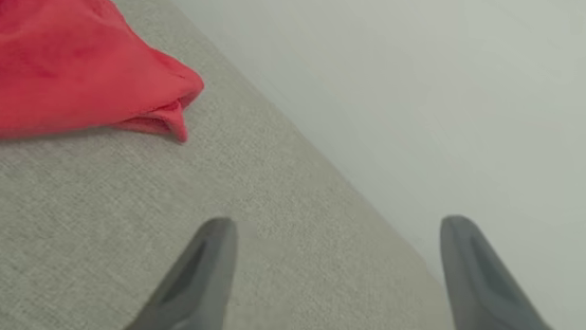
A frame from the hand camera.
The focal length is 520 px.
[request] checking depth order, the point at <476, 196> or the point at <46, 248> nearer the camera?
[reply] the point at <46, 248>
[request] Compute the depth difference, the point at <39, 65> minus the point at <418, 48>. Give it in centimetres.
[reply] roughly -33.3 centimeters
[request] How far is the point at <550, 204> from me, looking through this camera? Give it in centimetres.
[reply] roughly 62.5 centimeters
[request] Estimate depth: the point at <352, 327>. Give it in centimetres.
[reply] roughly 32.7 centimeters
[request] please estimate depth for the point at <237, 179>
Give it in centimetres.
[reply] roughly 33.6 centimeters
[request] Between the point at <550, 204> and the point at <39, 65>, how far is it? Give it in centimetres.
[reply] roughly 58.8 centimeters
